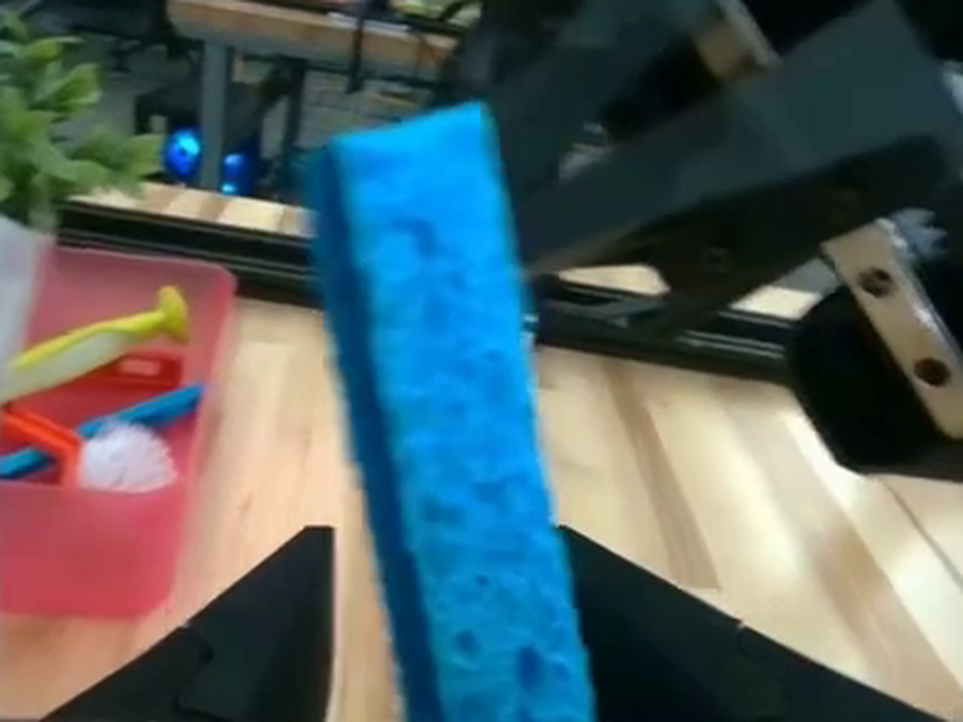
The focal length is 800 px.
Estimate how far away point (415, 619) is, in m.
0.067
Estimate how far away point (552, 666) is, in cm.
6.7
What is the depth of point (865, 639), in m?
0.344
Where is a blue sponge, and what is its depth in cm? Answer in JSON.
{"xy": [415, 252], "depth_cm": 6.6}
